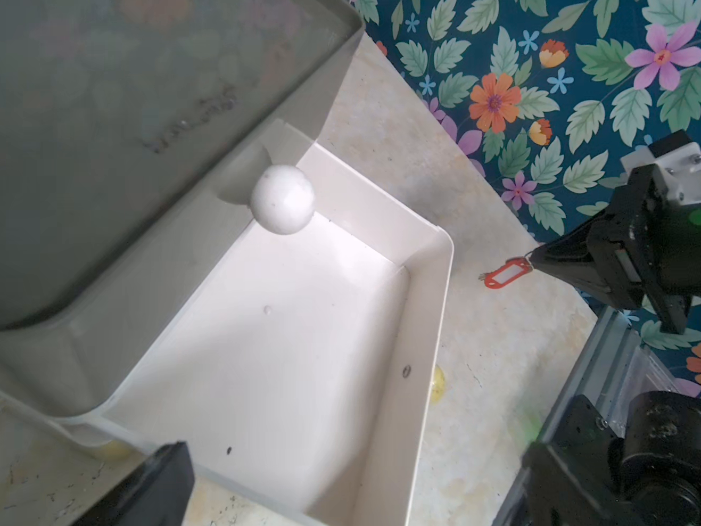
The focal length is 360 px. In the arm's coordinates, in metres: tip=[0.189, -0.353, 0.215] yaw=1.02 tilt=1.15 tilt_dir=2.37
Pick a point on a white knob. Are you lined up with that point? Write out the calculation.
White knob: pixel (282, 196)
Where the gripper would land if lowered vertically: (234, 506)
Error right in the picture ≈ -0.032 m (as if seen from straight overhead; perspective puts the point's pixel right of the landing spot)
Error up in the picture ≈ 0.090 m
Picture right, in the arm's axes = (cos(yaw), sin(yaw)) = (cos(1.02), sin(1.02)) = (0.523, 0.852)
Picture up, in the arm's axes = (-sin(yaw), cos(yaw)) = (-0.852, 0.523)
Move = error right · picture right + error up · picture up = -0.032 · (0.523, 0.852) + 0.090 · (-0.852, 0.523) = (-0.093, 0.020) m
Goal = tip + move = (0.189, -0.353) + (-0.093, 0.020) = (0.096, -0.333) m
Distance to move = √((-0.093)² + 0.020²) = 0.095 m
Lined up (within 0.02 m)? 0.095 ≥ 0.02, so no
